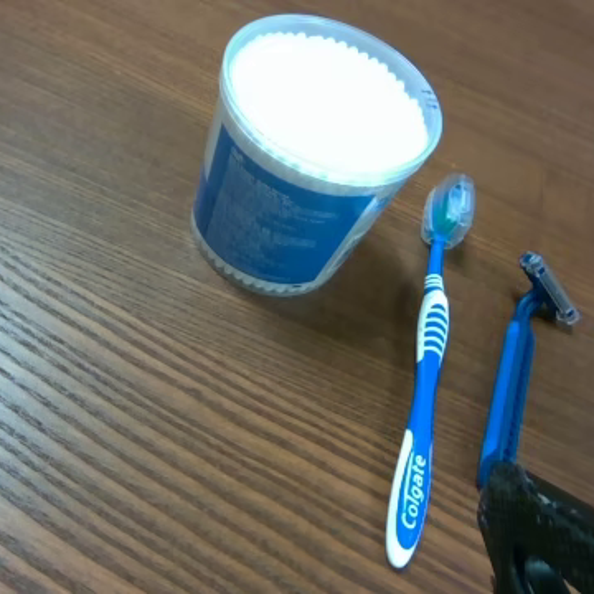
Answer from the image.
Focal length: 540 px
1. If this photo were rotated 90 degrees counterclockwise, would the toothbrush at (451, 198) end up above or below the blue razor at (546, 296)?
below
2. To reach the blue razor at (546, 296) from the image centre, should the gripper move towards or away from the image's left edge?
away from
3. If a waterline drawn on the image rose steadily from its bottom edge, which of the toothbrush at (451, 198) or the blue razor at (546, 296) would it reach first?
the blue razor
4. A curtain is raised over the photo from its bottom edge. Which of the toothbrush at (451, 198) or the blue razor at (546, 296) gets covered first?
the blue razor
5. From the camera's view, to sweep the toothbrush at (451, 198) away from the gripper, do you sweep to the right?
yes
